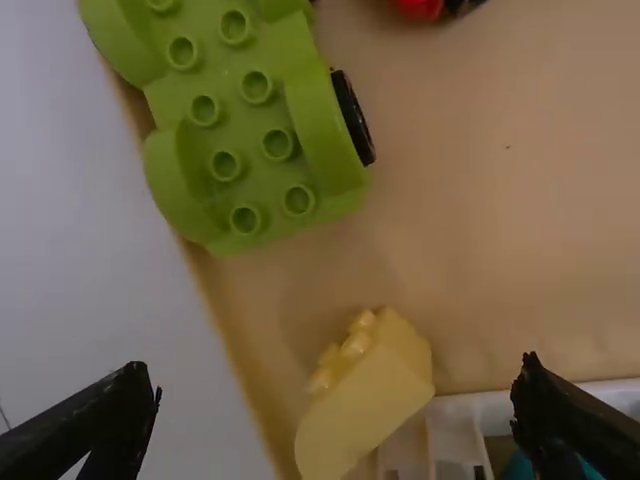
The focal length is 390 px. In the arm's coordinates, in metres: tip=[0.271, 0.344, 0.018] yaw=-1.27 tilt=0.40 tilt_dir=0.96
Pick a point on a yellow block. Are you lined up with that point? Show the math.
Yellow block: pixel (375, 401)
Going straight down, the gripper lands at: (351, 346)
Error right in the picture: about 0.009 m
Error up in the picture: about -0.014 m
Picture right, in the arm's axes = (cos(yaw), sin(yaw)) = (cos(-1.27), sin(-1.27)) = (0.296, -0.955)
Picture up, in the arm's axes = (-sin(yaw), cos(yaw)) = (0.955, 0.296)
Move = error right * picture right + error up * picture up = 0.009 * (0.296, -0.955) + (-0.014) * (0.955, 0.296) = (-0.011, -0.013) m
New position = tip + move = (0.271, 0.344) + (-0.011, -0.013) = (0.260, 0.331) m
Distance to move = sqrt((-0.011)^2 + (-0.013)^2) = 0.017 m
Lined up (within 0.02 m)? 0.017 < 0.02, so yes
